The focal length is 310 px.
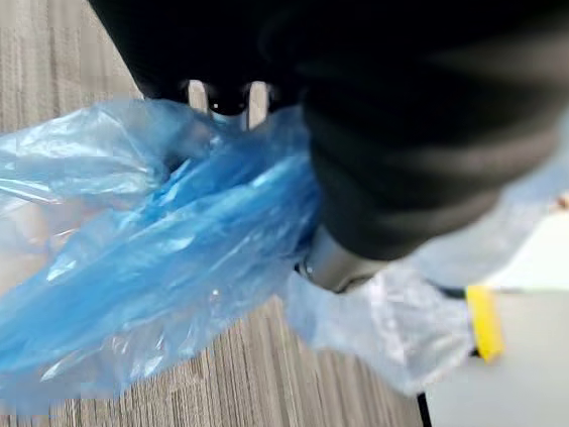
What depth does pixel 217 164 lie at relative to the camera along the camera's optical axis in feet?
0.390

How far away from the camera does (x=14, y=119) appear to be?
529mm

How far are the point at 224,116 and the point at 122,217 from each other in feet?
0.187

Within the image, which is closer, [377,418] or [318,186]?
[318,186]

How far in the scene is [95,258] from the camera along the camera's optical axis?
103mm

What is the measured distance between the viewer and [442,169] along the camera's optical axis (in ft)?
0.187

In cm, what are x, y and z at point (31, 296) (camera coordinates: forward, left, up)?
(10.2, 8.3, -2.7)

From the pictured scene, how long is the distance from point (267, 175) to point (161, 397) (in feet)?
2.274

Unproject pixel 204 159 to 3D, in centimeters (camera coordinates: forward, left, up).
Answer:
(12.3, 3.1, 2.1)

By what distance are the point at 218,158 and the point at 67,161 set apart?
7.0cm

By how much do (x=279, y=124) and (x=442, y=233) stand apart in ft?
0.210

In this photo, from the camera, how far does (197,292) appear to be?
0.115 meters

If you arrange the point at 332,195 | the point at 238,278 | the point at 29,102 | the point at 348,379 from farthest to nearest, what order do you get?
the point at 348,379 → the point at 29,102 → the point at 238,278 → the point at 332,195

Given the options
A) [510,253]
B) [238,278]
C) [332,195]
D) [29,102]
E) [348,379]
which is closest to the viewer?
[332,195]

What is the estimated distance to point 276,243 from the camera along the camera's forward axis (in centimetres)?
11.0

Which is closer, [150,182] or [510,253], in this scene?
[150,182]

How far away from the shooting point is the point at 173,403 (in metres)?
0.644

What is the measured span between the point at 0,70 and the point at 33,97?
0.188 feet

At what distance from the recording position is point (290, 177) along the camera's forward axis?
0.104 m

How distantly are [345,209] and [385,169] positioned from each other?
2.0cm

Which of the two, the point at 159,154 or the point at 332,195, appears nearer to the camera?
the point at 332,195

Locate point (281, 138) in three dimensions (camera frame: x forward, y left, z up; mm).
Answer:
(111, 1, 26)

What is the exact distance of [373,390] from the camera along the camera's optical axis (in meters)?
1.237
